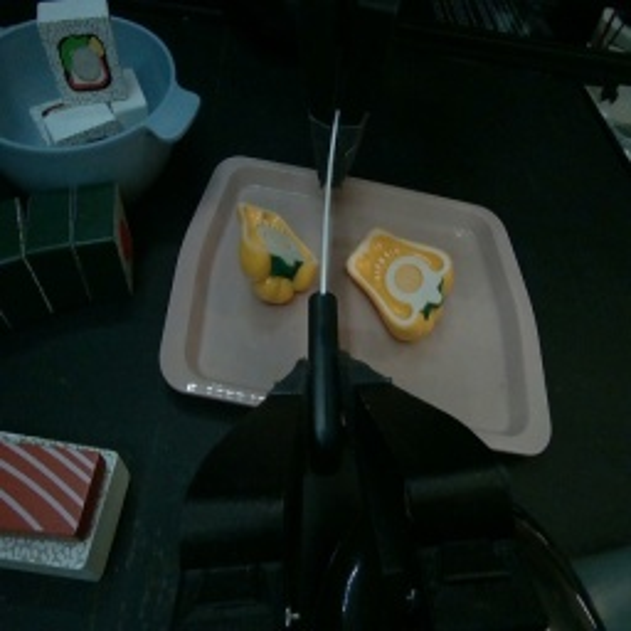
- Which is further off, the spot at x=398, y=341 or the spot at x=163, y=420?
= spot at x=398, y=341
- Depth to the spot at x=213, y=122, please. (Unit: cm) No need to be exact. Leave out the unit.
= 32
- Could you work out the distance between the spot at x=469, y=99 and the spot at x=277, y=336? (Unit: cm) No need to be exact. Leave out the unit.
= 30
